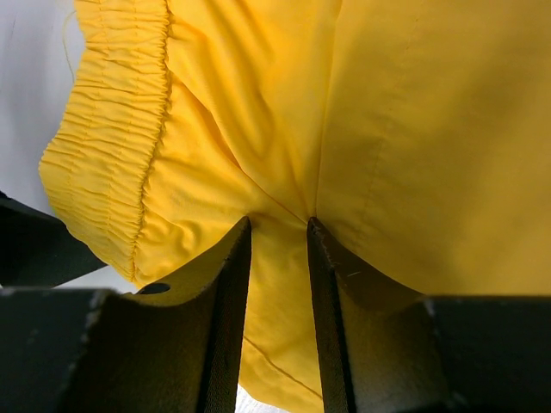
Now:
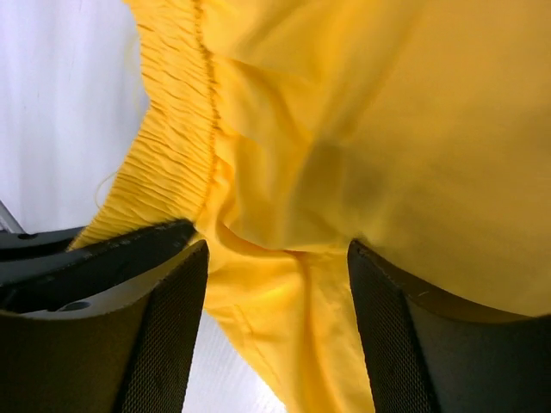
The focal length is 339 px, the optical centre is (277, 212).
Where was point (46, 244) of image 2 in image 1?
moved
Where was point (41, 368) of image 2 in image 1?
on the gripper
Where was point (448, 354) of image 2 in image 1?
on the gripper
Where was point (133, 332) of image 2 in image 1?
on the gripper
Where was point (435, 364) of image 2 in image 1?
on the gripper
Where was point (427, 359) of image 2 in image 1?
on the gripper
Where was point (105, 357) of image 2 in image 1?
on the gripper
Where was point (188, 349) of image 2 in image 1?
on the gripper
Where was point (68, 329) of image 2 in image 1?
on the gripper
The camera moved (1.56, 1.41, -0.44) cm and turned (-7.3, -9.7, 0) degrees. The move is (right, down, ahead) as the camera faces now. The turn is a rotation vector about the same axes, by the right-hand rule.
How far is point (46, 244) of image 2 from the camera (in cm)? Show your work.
In image 1: it moved, so can't triangulate
Depth by eye ≈ 17.9 cm
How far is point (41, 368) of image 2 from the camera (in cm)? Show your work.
In image 1: it moves with the camera, so can't triangulate
Depth by eye ≈ 5.0 cm
